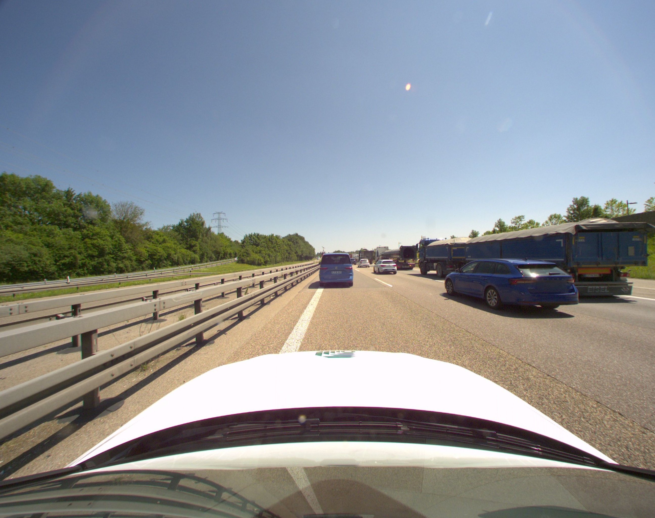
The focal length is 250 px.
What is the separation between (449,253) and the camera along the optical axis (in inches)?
675

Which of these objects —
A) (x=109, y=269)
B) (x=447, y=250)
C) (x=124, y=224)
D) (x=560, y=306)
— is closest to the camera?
(x=560, y=306)

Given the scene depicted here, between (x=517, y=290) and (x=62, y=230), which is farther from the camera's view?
(x=62, y=230)

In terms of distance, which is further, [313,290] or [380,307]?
[313,290]

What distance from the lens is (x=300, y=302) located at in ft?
28.5

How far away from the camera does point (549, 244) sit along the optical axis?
912cm

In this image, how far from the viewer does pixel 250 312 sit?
718cm

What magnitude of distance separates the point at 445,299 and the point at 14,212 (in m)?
52.9

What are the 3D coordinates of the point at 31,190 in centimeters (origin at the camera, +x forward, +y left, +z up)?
(3558, 4368, 967)

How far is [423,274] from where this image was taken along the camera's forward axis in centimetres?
2237

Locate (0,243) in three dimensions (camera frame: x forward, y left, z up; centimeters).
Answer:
(2841, 3847, 155)

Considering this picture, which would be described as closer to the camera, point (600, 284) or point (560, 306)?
point (560, 306)

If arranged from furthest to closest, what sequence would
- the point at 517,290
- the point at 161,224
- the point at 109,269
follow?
the point at 161,224 > the point at 109,269 > the point at 517,290

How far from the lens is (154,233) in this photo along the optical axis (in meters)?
62.1

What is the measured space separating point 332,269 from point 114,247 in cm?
4974

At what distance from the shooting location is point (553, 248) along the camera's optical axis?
9.00 metres

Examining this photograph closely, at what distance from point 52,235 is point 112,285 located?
18220 millimetres

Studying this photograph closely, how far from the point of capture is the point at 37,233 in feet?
109

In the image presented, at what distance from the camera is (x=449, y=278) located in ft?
32.4

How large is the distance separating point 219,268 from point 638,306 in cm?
6576

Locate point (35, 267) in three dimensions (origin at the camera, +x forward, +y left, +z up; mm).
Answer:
(29893, 36167, -1241)

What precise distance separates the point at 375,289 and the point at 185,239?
271 ft

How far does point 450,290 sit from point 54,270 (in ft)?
155
